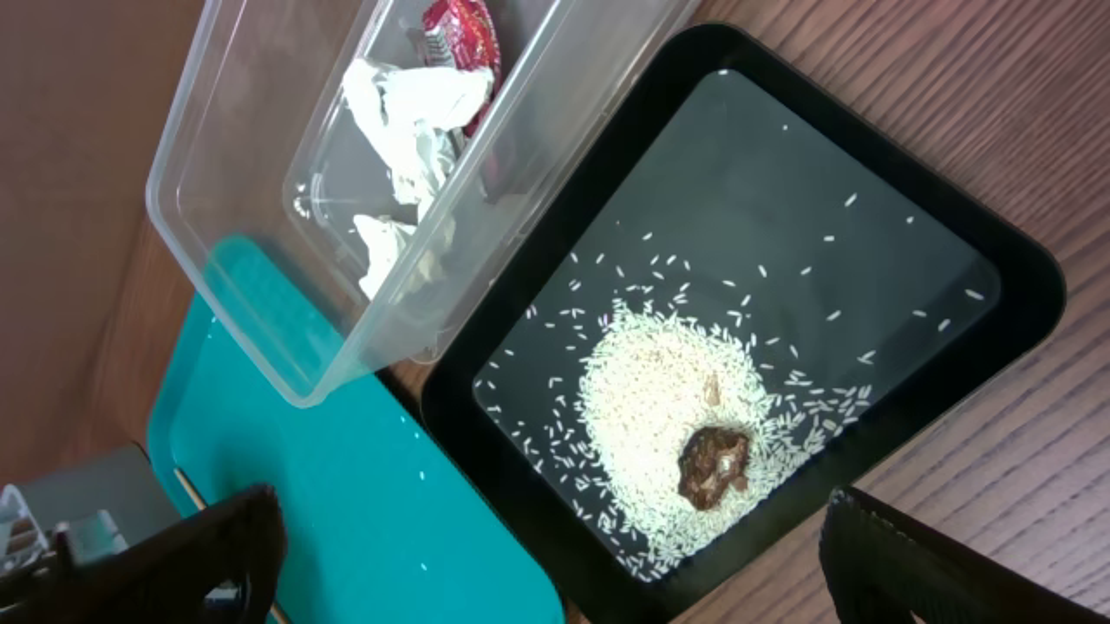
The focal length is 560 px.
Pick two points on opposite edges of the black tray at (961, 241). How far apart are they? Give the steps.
Actual size ≈ 29.2 cm
Edge pixels: (565, 592), (890, 142)
Size in the image = √((890 − 565)² + (592 − 142)²) = 555 px
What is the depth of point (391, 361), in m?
0.344
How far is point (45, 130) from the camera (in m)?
0.438
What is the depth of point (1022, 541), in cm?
24.1
